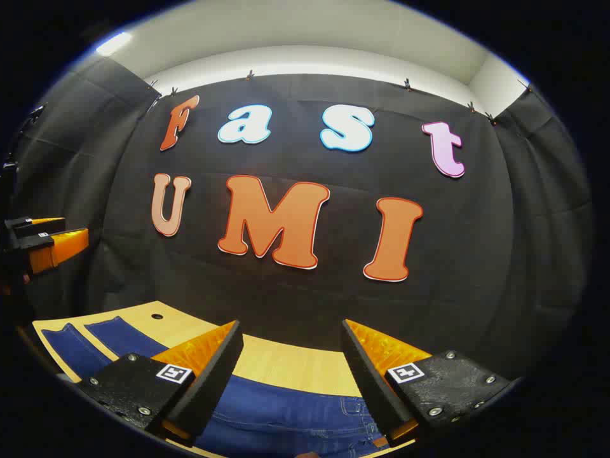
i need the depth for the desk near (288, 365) Approximately 55.9 cm
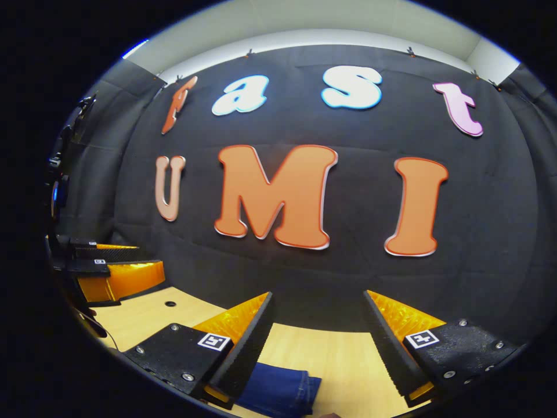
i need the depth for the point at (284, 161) Approximately 51.7 cm
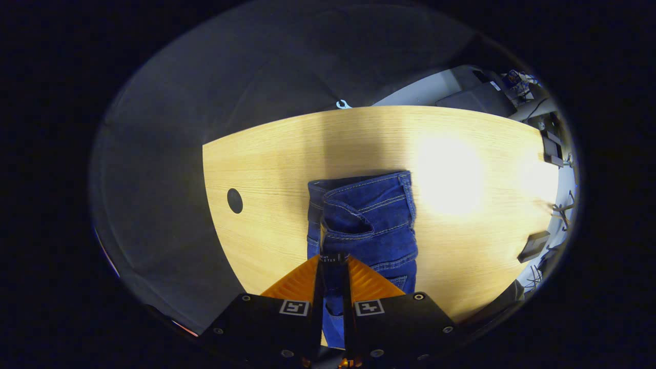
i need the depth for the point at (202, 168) Approximately 35.3 cm
